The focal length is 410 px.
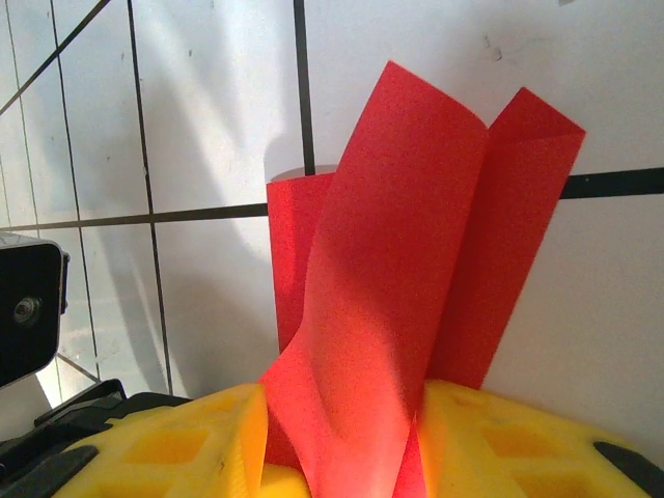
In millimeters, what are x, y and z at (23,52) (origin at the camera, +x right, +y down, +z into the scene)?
(-214, -140, 282)

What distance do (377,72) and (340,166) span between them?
0.089ft

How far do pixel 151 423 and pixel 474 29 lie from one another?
0.09 meters

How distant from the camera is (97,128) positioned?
0.21 m

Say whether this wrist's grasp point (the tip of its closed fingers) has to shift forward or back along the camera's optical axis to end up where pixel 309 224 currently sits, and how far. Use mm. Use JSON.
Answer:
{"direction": "forward", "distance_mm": 18}

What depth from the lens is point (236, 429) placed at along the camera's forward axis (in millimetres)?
71

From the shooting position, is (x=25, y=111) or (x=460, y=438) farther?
(x=25, y=111)

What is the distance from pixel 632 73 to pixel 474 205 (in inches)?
1.23

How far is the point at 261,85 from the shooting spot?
0.12 meters

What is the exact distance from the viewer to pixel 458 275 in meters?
0.08

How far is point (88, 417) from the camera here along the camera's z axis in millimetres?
133

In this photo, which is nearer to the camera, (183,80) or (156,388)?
(183,80)

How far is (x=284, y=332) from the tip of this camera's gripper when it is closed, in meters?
0.04

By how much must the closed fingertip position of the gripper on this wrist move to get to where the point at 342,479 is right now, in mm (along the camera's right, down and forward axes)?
(1, 21, 6)

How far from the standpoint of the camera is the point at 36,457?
12.2 centimetres

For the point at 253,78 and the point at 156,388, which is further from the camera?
the point at 156,388

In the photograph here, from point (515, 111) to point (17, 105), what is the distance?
37.5 centimetres

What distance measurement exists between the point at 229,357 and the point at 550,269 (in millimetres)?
114

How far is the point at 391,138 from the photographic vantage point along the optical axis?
0.252ft

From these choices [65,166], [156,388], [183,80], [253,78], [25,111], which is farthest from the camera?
[25,111]

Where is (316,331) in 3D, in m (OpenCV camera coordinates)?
(-0.003, 0.018, 0.093)

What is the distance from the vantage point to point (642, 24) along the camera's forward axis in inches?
2.41

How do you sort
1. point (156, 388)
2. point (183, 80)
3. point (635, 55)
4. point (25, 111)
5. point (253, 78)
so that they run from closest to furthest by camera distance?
point (635, 55) < point (253, 78) < point (183, 80) < point (156, 388) < point (25, 111)

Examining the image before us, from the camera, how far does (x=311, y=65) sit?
0.11 m

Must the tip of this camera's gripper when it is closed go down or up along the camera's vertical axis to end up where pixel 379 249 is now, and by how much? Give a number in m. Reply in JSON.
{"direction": "up", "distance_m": 0.035}

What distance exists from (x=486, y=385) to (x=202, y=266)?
4.31 inches

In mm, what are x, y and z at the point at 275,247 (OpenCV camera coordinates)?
(-17, -2, 123)
